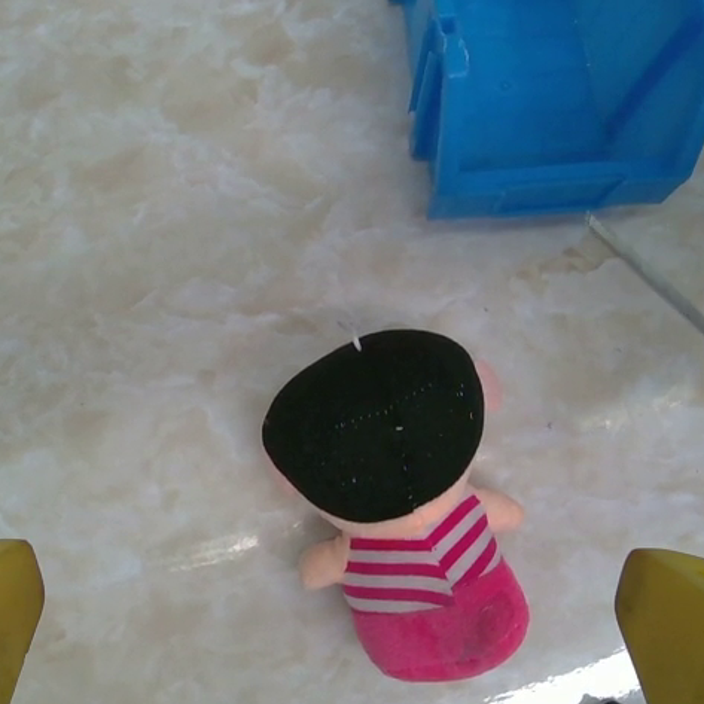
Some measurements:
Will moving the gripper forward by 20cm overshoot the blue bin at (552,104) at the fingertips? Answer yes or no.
no

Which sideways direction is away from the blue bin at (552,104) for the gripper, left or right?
left

